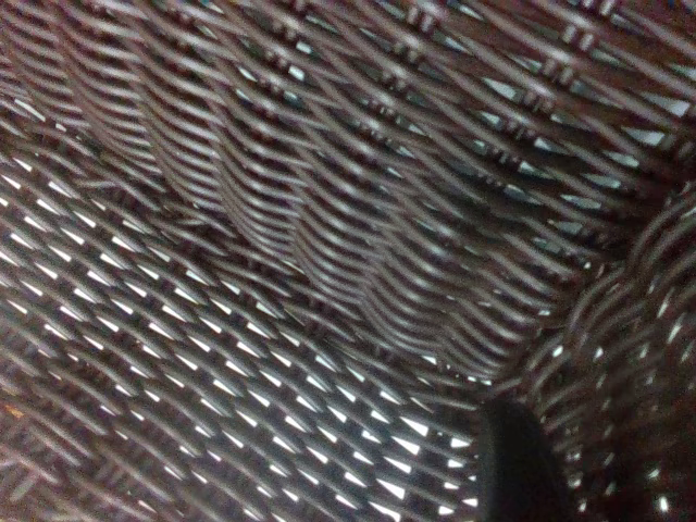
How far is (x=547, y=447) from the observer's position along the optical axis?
0.104 m

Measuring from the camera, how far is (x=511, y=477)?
0.315 feet

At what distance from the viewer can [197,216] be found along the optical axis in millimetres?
239

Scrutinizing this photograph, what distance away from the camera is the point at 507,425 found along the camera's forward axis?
113 mm

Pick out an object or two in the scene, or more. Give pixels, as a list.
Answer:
- dark weave (272,273)

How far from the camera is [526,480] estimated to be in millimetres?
95

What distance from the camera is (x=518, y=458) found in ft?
0.331

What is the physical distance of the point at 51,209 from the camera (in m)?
0.250

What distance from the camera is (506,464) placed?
0.328 feet
